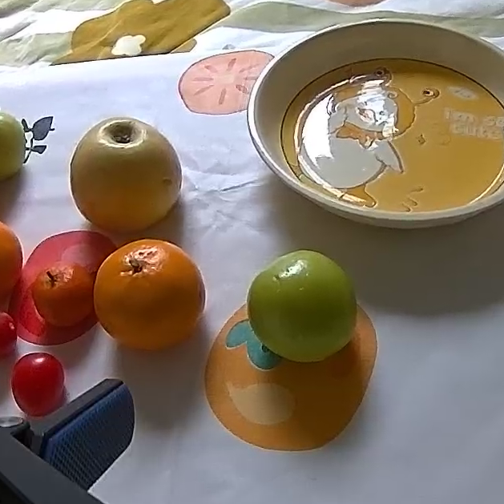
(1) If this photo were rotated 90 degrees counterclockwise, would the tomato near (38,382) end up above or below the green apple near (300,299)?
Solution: Below.
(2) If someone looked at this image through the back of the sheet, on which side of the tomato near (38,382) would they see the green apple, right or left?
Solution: Left.
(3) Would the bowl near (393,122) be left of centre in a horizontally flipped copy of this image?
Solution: Yes.
